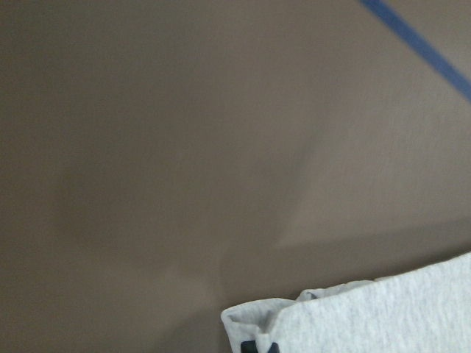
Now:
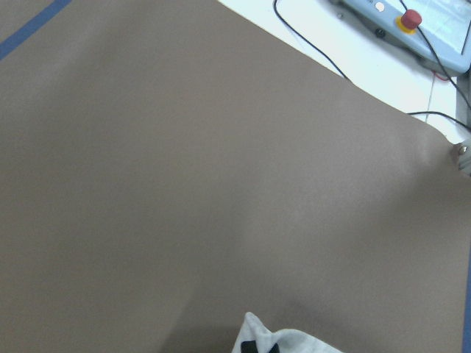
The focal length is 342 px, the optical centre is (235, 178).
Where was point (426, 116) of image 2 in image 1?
out of view
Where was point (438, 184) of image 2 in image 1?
out of view
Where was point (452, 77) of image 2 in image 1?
out of view
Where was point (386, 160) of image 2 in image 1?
out of view
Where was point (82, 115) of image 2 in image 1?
out of view
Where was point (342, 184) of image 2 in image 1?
out of view
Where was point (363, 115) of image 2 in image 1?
out of view
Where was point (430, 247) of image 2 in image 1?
out of view
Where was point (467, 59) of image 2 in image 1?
out of view
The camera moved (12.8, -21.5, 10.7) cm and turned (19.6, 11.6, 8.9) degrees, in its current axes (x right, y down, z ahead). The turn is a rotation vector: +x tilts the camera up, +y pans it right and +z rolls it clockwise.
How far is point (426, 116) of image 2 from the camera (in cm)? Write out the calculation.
Match in image 1: out of view, so can't triangulate
Estimated depth ≈ 51.1 cm
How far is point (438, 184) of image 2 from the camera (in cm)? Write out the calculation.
Match in image 1: out of view, so can't triangulate
Estimated depth ≈ 31.2 cm
